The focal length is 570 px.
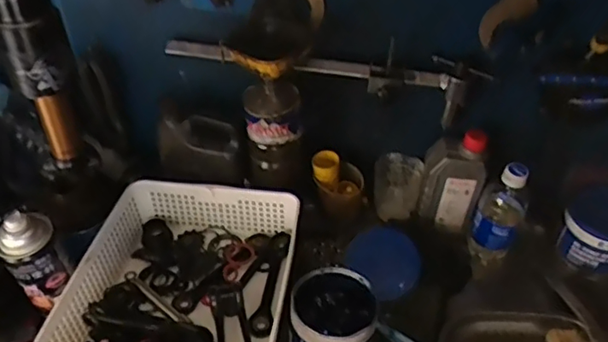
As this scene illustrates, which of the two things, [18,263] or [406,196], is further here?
[406,196]

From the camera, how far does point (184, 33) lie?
2.427 feet

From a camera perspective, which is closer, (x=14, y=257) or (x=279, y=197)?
(x=14, y=257)

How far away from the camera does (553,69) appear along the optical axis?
680 mm

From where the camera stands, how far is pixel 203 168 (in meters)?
0.799

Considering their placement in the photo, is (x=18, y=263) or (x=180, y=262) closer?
(x=18, y=263)

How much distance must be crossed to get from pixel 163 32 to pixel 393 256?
1.427 ft

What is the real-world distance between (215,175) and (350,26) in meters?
0.280

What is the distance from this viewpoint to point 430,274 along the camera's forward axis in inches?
31.12

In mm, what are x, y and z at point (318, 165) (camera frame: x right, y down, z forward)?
(22, -8, 815)

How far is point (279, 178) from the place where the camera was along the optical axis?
0.789m

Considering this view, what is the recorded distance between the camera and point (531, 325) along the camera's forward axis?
0.732 metres

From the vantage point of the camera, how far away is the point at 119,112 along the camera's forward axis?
32.90 inches

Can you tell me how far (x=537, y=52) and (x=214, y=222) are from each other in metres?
0.479

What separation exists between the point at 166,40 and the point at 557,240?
61.4 cm

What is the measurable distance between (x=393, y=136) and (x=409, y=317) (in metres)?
0.255

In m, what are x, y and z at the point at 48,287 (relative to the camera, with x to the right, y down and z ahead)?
(-0.299, 0.136, 0.662)

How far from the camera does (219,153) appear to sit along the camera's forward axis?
77.4 centimetres

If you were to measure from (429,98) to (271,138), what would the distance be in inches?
8.54

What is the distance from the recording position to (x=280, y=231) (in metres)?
0.798

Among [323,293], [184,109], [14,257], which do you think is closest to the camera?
[14,257]

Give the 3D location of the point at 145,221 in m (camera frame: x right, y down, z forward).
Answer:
(-0.229, 0.073, 0.817)

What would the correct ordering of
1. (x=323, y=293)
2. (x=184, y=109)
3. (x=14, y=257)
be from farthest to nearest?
1. (x=184, y=109)
2. (x=323, y=293)
3. (x=14, y=257)
